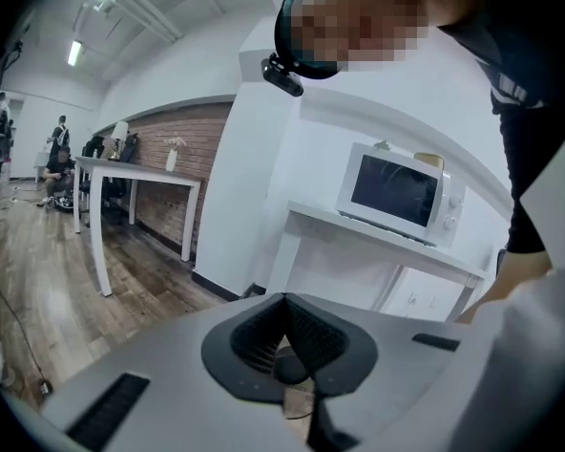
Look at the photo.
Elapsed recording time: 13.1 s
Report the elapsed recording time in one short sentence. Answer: The elapsed recording time is 13.1 s.
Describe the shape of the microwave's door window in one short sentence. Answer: The microwave's door window is roughly rectangular.
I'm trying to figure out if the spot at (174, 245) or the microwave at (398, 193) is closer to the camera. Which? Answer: The microwave at (398, 193)
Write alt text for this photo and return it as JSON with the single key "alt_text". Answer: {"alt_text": "Wide-angle view past a gripper of a bright room with white tables, a microwave, a brick wall section and people in the background."}
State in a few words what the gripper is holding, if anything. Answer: Nothing clearly visible
